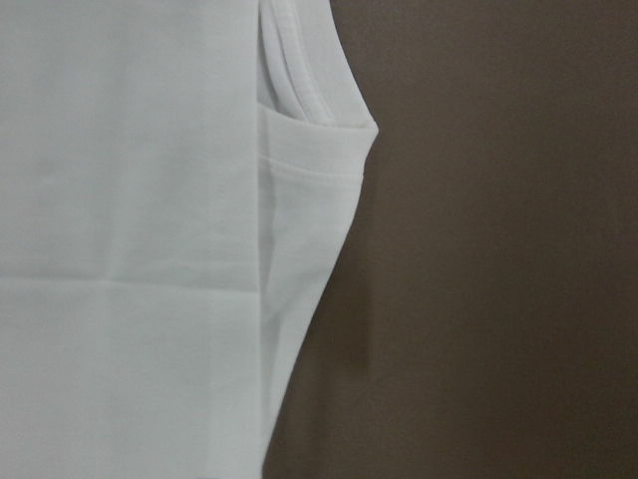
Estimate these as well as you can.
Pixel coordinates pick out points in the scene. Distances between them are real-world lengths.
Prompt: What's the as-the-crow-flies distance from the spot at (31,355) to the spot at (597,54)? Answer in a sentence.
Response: The Euclidean distance from the spot at (31,355) to the spot at (597,54) measures 304 millimeters.

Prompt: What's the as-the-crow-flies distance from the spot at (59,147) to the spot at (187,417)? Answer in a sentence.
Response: The Euclidean distance from the spot at (59,147) to the spot at (187,417) measures 125 millimeters.

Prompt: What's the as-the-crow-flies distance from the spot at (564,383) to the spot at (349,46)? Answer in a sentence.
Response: The Euclidean distance from the spot at (564,383) to the spot at (349,46) measures 197 millimeters.

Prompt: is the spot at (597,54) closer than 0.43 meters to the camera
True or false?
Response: true

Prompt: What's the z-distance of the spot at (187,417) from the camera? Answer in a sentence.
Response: The distance between the lens and the spot at (187,417) is 196 millimeters.

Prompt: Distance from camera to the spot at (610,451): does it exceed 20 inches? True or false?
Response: false

